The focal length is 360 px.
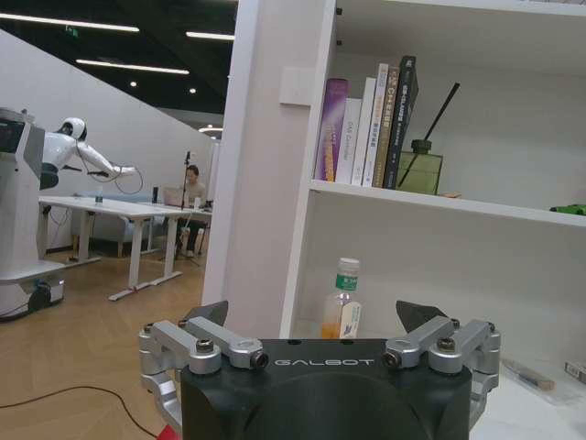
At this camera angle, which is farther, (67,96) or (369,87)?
(67,96)

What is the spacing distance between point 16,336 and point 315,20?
2.402 metres

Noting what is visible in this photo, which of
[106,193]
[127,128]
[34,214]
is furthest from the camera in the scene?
[127,128]

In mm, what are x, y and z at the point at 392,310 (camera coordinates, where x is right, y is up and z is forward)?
(244, -212, 886)

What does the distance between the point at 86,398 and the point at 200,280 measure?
6.971 feet

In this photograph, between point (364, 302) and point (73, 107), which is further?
point (73, 107)

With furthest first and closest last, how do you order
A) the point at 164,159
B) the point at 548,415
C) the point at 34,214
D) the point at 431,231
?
the point at 164,159
the point at 34,214
the point at 431,231
the point at 548,415

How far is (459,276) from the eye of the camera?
866 millimetres

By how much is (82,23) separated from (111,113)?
7.515 feet

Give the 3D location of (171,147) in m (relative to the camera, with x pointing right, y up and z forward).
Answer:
(-1.964, 1.244, 5.812)

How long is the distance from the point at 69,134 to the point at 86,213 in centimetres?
115.3

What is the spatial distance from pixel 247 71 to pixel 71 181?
391.3cm

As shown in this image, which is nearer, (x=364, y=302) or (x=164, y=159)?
(x=364, y=302)

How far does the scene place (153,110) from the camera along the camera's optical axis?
17.512 feet

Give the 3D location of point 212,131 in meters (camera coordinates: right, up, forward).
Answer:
(-1.396, 1.607, 6.254)

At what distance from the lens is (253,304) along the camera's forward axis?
0.945 metres

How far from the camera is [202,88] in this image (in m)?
6.027

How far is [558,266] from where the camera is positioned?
2.748 feet

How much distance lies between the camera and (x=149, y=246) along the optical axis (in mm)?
4812

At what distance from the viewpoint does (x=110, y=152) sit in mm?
4501

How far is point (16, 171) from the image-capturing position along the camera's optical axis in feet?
7.247

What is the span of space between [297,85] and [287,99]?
0.040 m

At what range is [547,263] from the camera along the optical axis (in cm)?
84.0
